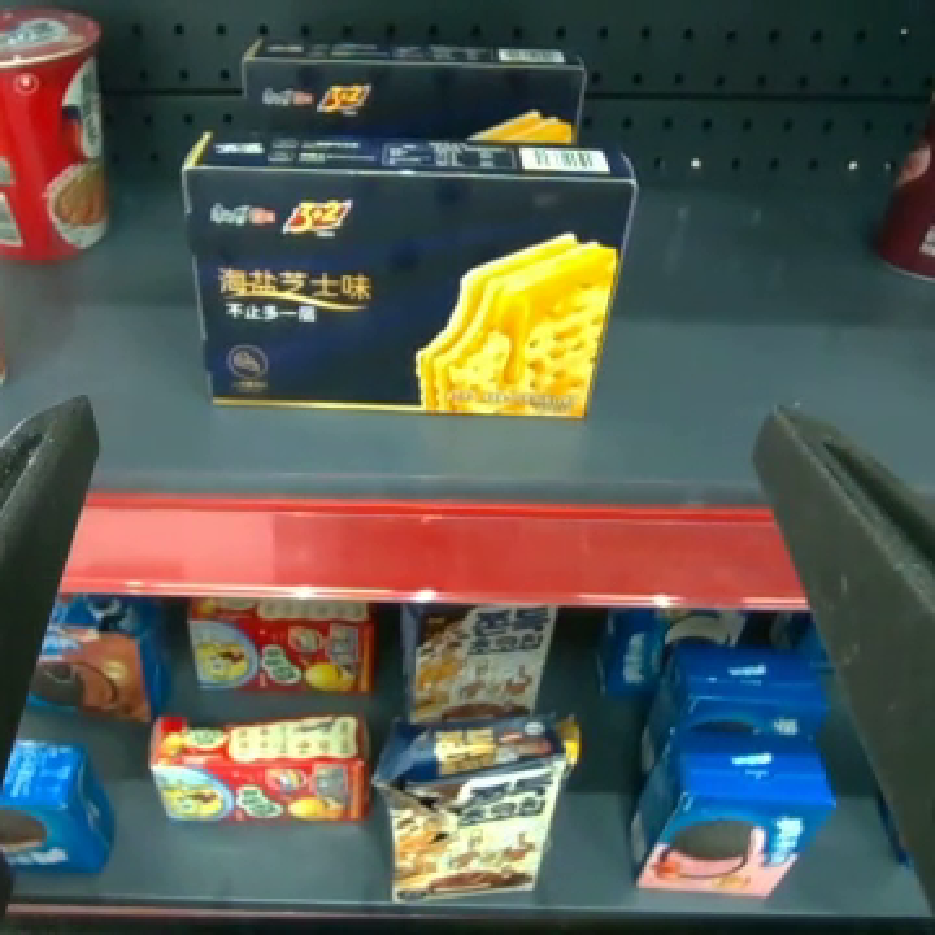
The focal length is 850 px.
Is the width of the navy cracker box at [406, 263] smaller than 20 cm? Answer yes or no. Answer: yes
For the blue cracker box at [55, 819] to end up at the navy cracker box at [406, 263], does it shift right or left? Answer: right
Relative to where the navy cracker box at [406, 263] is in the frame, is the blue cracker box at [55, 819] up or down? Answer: down
